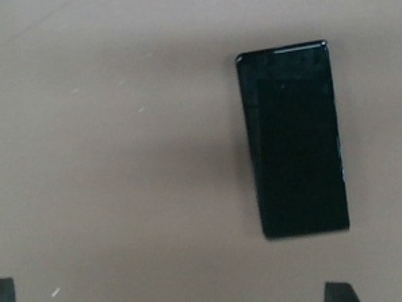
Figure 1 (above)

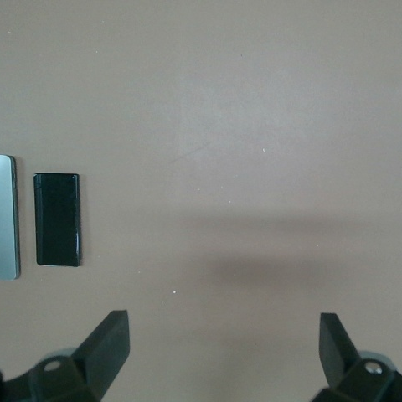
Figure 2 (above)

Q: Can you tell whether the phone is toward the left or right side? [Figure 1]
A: right
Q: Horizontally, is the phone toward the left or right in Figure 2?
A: left
